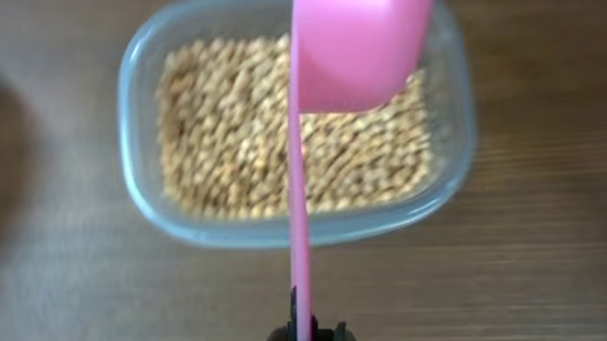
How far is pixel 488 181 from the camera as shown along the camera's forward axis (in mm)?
280

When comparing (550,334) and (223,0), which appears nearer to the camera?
(223,0)

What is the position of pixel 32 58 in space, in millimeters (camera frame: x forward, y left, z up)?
(316, 174, 72)

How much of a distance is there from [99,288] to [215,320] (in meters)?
0.073

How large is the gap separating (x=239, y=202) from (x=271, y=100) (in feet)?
0.187

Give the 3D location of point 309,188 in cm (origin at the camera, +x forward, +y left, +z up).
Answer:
(25.4, -0.3, -0.9)

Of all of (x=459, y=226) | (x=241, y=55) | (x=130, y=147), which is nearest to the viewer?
(x=130, y=147)

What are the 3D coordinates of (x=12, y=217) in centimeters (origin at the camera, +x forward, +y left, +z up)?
(30.4, 17.9, -2.9)

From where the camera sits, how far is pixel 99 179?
30.2cm

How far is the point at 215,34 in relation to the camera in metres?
0.243

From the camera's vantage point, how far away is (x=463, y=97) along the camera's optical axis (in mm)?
216

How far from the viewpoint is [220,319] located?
28.4 cm

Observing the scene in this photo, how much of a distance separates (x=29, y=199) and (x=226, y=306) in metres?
0.140

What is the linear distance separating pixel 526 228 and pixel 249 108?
16.9cm

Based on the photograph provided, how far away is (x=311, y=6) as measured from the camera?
0.366 ft

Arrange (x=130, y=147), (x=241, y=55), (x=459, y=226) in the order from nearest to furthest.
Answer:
(x=130, y=147) < (x=241, y=55) < (x=459, y=226)

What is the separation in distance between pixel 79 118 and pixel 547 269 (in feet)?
0.958

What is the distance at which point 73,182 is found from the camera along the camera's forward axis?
303mm

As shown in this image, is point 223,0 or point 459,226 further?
point 459,226

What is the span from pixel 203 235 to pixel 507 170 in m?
0.175

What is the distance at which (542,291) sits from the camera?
0.884 feet

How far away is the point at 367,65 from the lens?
11.8 cm
